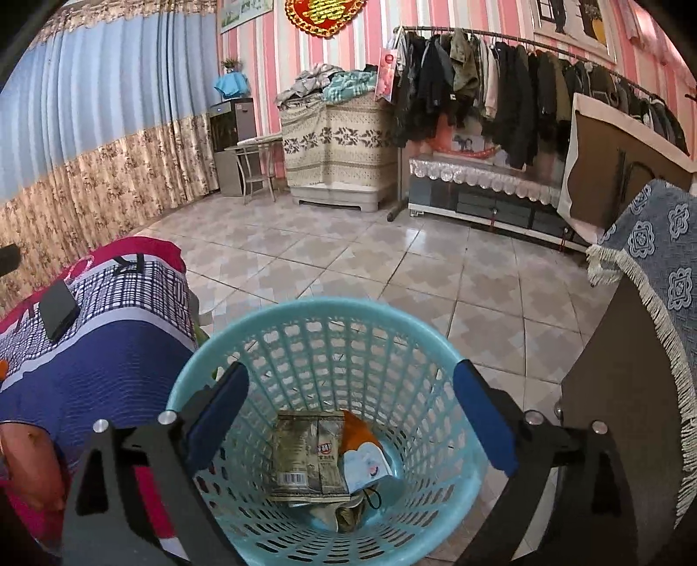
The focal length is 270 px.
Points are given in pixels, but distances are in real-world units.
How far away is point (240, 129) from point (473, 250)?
7.533ft

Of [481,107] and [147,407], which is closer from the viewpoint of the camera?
[147,407]

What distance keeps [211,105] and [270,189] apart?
1303 millimetres

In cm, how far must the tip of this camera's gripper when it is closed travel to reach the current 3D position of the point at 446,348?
11.4

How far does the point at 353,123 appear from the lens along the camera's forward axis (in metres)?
1.478

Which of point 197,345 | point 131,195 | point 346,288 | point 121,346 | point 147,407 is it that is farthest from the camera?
point 131,195

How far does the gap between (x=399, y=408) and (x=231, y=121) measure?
2740 millimetres

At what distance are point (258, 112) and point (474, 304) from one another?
2.578m

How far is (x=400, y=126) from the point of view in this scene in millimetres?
1297

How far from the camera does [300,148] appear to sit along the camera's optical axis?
171.6 centimetres

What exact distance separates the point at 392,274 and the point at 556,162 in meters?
1.533

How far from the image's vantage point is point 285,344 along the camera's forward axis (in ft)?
0.905

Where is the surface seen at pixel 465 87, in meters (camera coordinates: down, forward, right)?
(-1.099, 1.073, 0.642)

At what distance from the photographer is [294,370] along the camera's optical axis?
0.297m

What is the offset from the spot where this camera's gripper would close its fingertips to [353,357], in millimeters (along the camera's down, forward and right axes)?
(44, 170, 4)

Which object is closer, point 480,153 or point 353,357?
point 353,357

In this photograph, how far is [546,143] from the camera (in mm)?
1269

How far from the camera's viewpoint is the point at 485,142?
153.6 centimetres

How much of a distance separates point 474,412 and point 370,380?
230 millimetres

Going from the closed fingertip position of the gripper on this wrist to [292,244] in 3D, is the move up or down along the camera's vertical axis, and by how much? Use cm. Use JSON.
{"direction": "up", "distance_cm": 27.6}

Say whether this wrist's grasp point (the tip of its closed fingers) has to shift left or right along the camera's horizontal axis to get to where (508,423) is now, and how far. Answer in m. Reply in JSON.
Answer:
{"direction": "right", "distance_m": 0.047}

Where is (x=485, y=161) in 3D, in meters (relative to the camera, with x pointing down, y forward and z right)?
(-0.887, 1.584, 0.966)

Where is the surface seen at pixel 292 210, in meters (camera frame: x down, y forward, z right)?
(-0.573, 1.939, -0.432)

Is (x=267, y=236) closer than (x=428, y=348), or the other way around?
(x=428, y=348)

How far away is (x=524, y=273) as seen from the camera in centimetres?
117.0

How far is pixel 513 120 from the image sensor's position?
1019 millimetres

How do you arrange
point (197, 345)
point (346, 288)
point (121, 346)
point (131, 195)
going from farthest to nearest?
point (131, 195) > point (346, 288) > point (197, 345) > point (121, 346)
